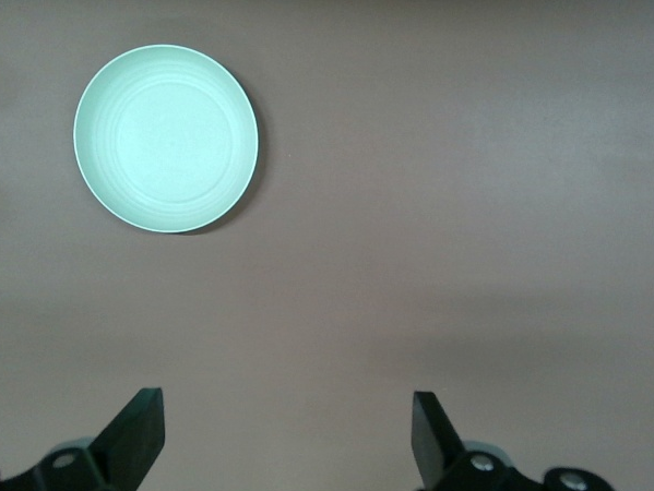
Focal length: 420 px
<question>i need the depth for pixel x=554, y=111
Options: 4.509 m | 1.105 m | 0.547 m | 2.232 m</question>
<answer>0.547 m</answer>
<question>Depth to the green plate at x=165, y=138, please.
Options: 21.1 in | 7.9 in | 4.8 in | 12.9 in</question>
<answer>21.1 in</answer>
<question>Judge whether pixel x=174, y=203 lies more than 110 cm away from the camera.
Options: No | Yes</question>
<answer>No</answer>
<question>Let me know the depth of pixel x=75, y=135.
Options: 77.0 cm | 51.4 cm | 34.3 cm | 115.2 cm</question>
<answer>51.4 cm</answer>
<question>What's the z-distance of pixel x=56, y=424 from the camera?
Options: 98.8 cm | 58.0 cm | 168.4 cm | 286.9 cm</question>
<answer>58.0 cm</answer>
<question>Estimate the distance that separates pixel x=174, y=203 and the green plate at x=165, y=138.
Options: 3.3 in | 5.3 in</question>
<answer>3.3 in</answer>
